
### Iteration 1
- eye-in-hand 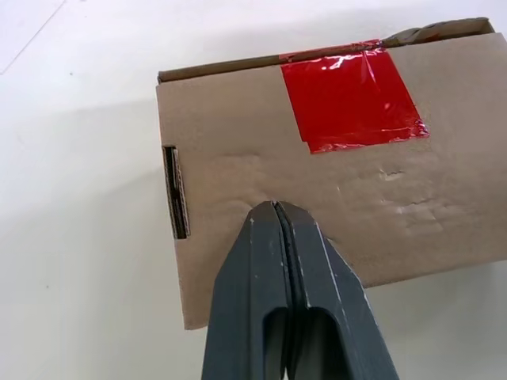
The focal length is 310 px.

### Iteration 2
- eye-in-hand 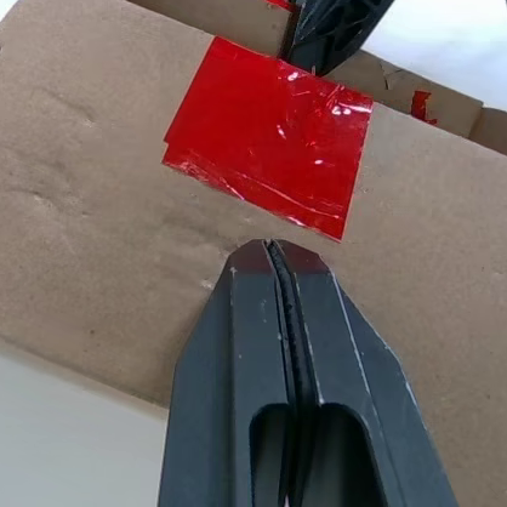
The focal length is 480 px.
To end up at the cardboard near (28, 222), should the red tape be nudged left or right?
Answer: left
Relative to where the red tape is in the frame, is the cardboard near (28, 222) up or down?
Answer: down
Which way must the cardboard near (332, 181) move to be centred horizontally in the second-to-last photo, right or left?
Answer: left
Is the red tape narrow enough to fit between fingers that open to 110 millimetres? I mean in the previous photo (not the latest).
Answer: yes
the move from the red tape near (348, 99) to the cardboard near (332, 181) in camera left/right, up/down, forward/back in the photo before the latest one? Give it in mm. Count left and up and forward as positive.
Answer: [+9, -32, -12]
